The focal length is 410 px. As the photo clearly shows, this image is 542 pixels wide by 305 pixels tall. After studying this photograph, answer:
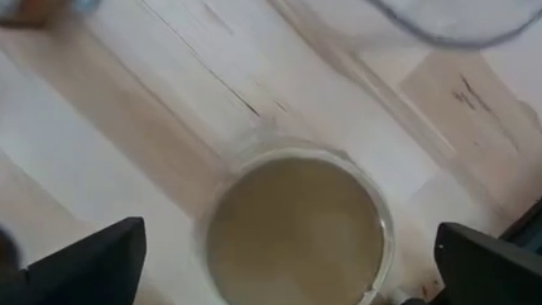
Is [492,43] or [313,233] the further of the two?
[492,43]

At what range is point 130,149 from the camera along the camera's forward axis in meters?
0.218

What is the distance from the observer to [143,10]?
0.694 ft

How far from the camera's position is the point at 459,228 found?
9.8 centimetres

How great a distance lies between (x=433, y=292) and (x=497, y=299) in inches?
7.04

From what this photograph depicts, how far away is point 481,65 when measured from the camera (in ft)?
0.762

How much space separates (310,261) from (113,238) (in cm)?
5.7

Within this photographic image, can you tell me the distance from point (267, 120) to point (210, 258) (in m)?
0.118

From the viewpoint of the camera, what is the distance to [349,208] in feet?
0.388

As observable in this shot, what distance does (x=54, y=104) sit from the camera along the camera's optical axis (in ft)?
0.696

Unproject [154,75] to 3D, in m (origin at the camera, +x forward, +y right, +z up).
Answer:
(0.215, -0.062, 0.041)

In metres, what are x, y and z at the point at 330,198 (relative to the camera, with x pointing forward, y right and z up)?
(0.118, 0.017, -0.013)

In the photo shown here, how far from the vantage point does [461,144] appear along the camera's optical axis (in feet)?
0.775

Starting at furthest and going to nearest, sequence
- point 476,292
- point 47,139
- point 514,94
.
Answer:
point 514,94 > point 47,139 > point 476,292

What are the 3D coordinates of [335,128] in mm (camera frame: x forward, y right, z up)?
(228, 35, 13)

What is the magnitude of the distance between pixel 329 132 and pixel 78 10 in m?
0.146

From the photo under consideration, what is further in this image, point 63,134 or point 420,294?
point 420,294

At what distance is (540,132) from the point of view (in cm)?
24.0

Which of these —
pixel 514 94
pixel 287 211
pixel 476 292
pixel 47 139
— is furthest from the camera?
pixel 514 94

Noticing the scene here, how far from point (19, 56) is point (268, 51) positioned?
0.426ft

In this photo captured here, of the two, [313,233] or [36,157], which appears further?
[36,157]

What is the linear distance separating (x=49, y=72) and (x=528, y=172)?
273 millimetres

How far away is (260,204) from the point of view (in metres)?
0.116
